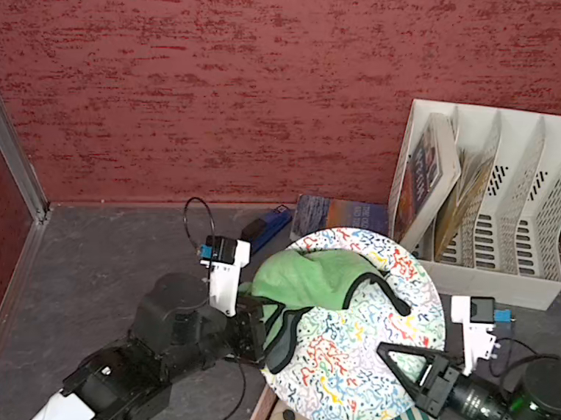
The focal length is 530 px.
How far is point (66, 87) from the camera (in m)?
1.027
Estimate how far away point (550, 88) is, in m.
1.037
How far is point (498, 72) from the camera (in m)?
1.000
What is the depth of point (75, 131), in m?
1.110
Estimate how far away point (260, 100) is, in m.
1.049
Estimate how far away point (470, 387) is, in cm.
59.4
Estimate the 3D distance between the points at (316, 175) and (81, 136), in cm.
51.1
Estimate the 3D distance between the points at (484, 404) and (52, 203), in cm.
105.1
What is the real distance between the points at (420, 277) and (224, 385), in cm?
47.2
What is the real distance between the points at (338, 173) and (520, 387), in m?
0.757
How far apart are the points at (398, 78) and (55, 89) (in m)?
0.663
